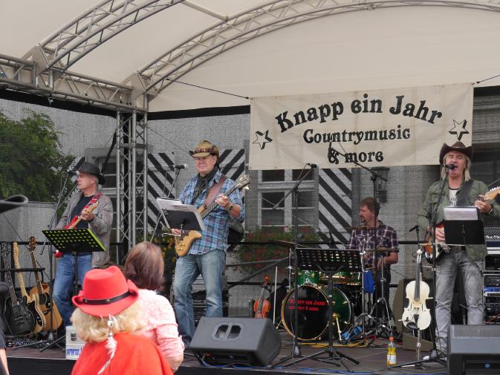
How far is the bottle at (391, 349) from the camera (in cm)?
861.0
